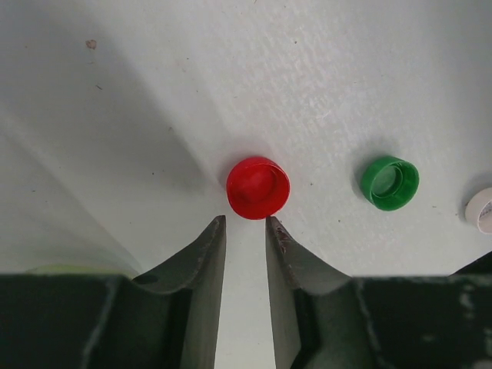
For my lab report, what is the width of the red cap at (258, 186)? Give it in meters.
About 0.033 m.
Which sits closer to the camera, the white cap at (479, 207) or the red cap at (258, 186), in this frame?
It's the red cap.
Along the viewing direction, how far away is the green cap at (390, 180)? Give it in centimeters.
Estimated at 18.0 cm.
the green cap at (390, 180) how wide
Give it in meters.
I'd estimate 0.030 m.
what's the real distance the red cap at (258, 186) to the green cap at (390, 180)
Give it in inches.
Best guess: 3.2 in.
